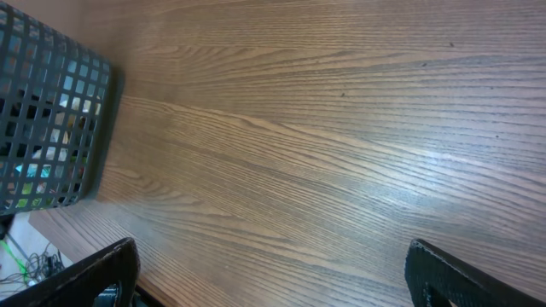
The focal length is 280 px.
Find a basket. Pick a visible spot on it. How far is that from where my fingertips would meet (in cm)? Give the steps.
Where the fingertips would meet: at (269, 253), depth ≈ 9.5 cm
Basket: at (61, 84), depth ≈ 54.4 cm
Forward = object depth - fingertip depth = 54.4 - 9.5 = 44.9 cm
Right of the fingertips ≈ -41.5 cm
Down from the fingertips ≈ -16.9 cm
Total distance = sqrt(forward^2 + right^2 + down^2) = sqrt(44.9^2 + (-41.5)^2 + (-16.9)^2) = 63.4 cm
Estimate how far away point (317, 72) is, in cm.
41.5
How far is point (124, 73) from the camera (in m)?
0.676
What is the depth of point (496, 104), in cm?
30.2
